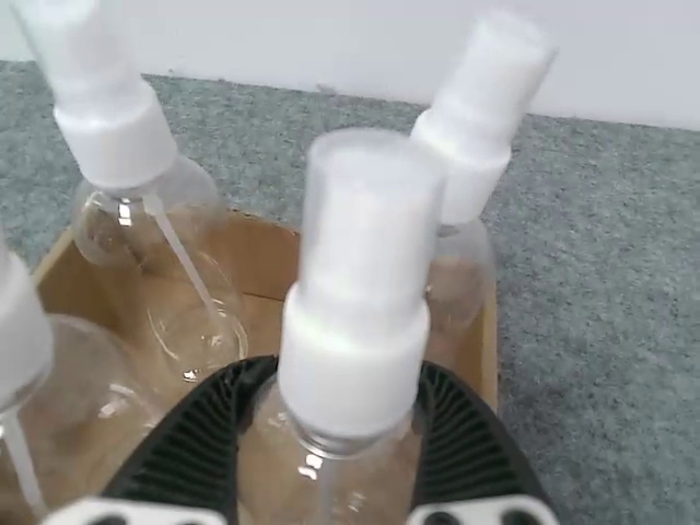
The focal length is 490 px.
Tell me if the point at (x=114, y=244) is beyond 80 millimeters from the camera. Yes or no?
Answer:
Yes
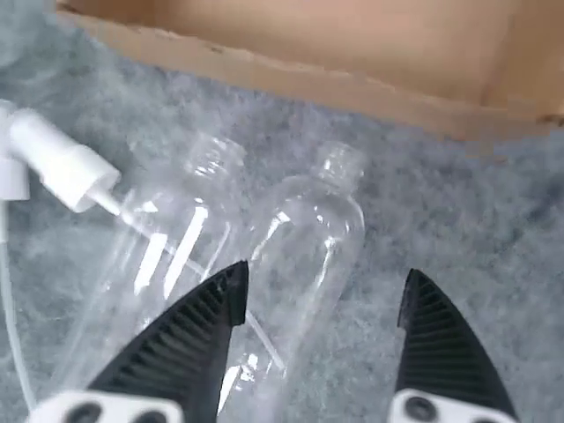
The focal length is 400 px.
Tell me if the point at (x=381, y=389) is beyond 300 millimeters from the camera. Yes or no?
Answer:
No
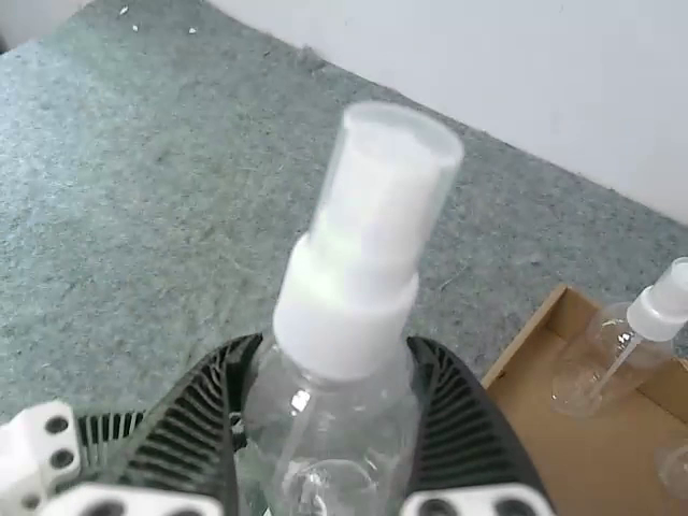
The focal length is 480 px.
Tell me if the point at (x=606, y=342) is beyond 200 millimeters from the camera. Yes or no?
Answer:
Yes
